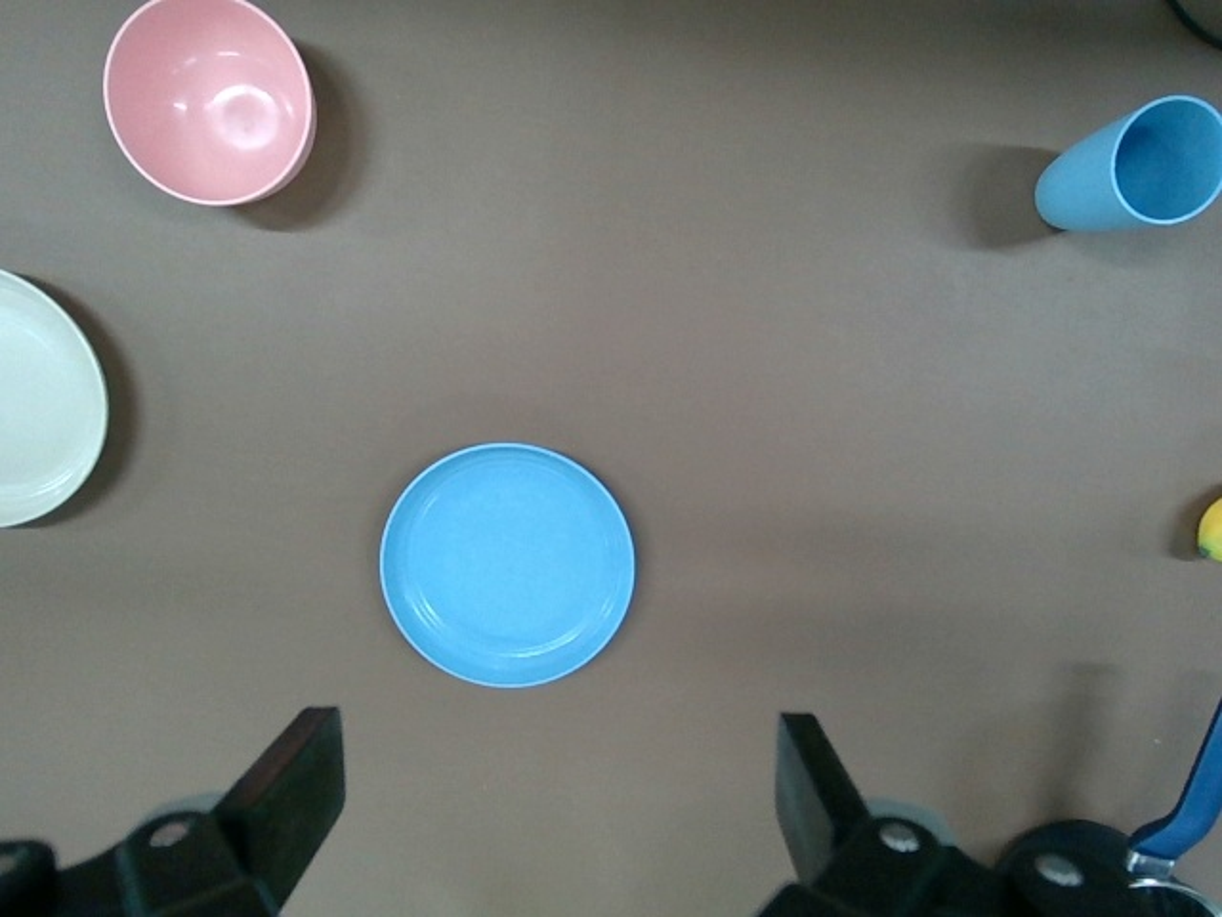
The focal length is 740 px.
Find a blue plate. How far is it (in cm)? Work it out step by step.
Pixel: (506, 543)
Endpoints: (380, 565), (634, 565)
Size in the image = 634 - 380 = 254 px
Physical size ≈ 20.1 cm
Depth = focal length · physical size / size in the image = 740 · 20.1 / 254 = 58.6 cm
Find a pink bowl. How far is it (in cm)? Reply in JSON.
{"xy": [205, 85], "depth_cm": 51.8}
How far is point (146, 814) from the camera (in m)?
0.628
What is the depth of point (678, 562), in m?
0.605
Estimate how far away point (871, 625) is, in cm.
61.9
